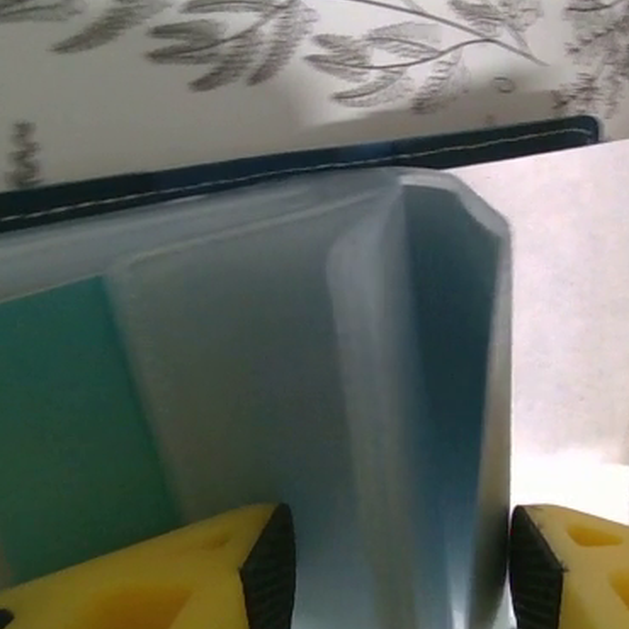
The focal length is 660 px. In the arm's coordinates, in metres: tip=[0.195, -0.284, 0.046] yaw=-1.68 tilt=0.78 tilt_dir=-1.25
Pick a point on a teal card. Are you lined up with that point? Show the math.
Teal card: at (34, 374)
Going straight down, the gripper lands at: (350, 503)
Offset right in the image ≈ -0.040 m
Offset up in the image ≈ 0.026 m
Image right, in the arm's axes = (cos(yaw), sin(yaw)) = (cos(-1.68), sin(-1.68)) = (-0.109, -0.994)
Image up, in the arm's axes = (-sin(yaw), cos(yaw)) = (0.994, -0.109)
Move = offset right × image right + offset up × image up = -0.040 × (-0.109, -0.994) + 0.026 × (0.994, -0.109) = (0.030, 0.037) m
Goal = tip + move = (0.195, -0.284) + (0.030, 0.037) = (0.225, -0.247) m
Distance to move = √(0.030² + 0.037²) = 0.048 m
Lined up (within 0.02 m)? 0.048 ≥ 0.02, so no
